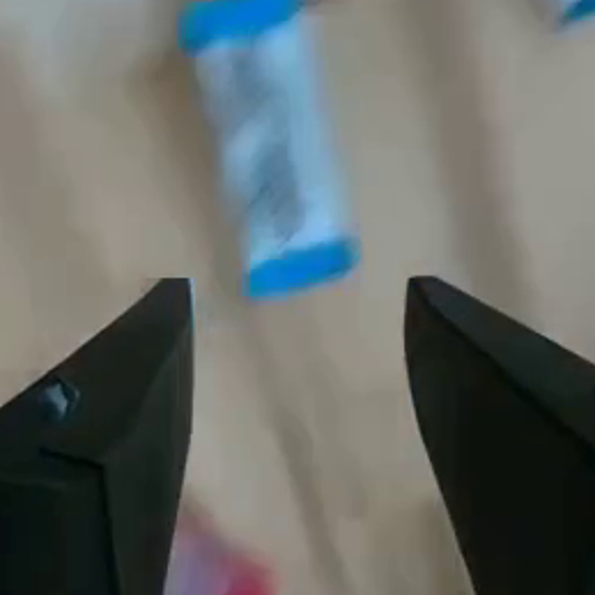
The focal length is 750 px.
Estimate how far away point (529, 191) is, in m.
0.240
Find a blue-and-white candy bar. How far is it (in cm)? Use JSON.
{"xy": [267, 138], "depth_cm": 22.2}
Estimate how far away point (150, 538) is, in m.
0.076
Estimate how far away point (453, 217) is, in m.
0.242
